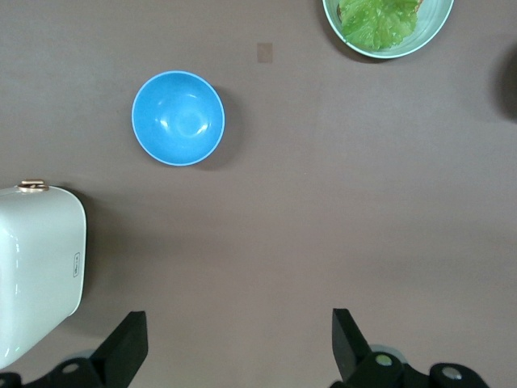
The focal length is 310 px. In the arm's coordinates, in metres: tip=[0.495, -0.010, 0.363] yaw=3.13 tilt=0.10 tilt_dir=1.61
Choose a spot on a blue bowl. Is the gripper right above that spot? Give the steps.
Blue bowl: pixel (178, 111)
Going straight down, the gripper lands at: (253, 194)
Gap right in the picture ≈ -0.116 m
Gap up in the picture ≈ 0.137 m
Picture right, in the arm's axes = (cos(yaw), sin(yaw)) = (cos(3.13), sin(3.13)) = (-1.000, 0.012)
Picture up, in the arm's axes = (-sin(yaw), cos(yaw)) = (-0.012, -1.000)
Move = gap right × picture right + gap up × picture up = -0.116 × (-1.000, 0.012) + 0.137 × (-0.012, -1.000) = (0.114, -0.138) m
Target = tip + move = (0.495, -0.010) + (0.114, -0.138) = (0.609, -0.148) m
Length of the move = √(0.114² + (-0.138)²) = 0.179 m
Lined up (within 0.02 m)? 0.179 ≥ 0.02, so no
